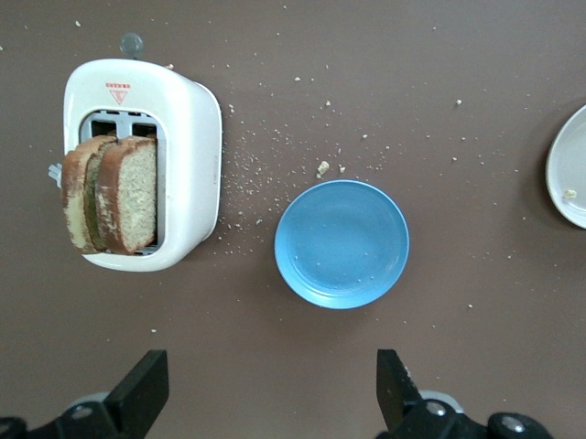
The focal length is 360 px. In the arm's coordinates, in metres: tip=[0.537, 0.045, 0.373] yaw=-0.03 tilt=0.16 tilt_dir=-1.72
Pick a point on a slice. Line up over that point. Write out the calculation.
Slice: pixel (126, 174)
Where the gripper would land: (293, 207)
Gap right in the picture ≈ -0.138 m
Gap up in the picture ≈ 0.071 m
Picture right, in the arm's axes = (cos(yaw), sin(yaw)) = (cos(-0.03), sin(-0.03)) = (1.000, -0.030)
Picture up, in the arm's axes = (-sin(yaw), cos(yaw)) = (0.030, 1.000)
Move = gap right · picture right + gap up · picture up = -0.138 · (1.000, -0.030) + 0.071 · (0.030, 1.000) = (-0.136, 0.075) m
New position = tip + move = (0.537, 0.045) + (-0.136, 0.075) = (0.401, 0.120) m
Length of the move = √((-0.136)² + 0.075²) = 0.155 m
Lined up to begin with (within 0.02 m)? 0.155 ≥ 0.02, so no
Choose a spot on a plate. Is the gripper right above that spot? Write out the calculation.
Plate: pixel (342, 233)
Where the gripper would land: (293, 207)
Gap right in the picture ≈ 0.074 m
Gap up in the picture ≈ -0.046 m
Picture right, in the arm's axes = (cos(yaw), sin(yaw)) = (cos(-0.03), sin(-0.03)) = (1.000, -0.030)
Picture up, in the arm's axes = (-sin(yaw), cos(yaw)) = (0.030, 1.000)
Move = gap right · picture right + gap up · picture up = 0.074 · (1.000, -0.030) + (-0.046) · (0.030, 1.000) = (0.073, -0.048) m
New position = tip + move = (0.537, 0.045) + (0.073, -0.048) = (0.610, -0.003) m
Length of the move = √(0.073² + (-0.048)²) = 0.087 m
Lined up (within 0.02 m)? 0.087 ≥ 0.02, so no
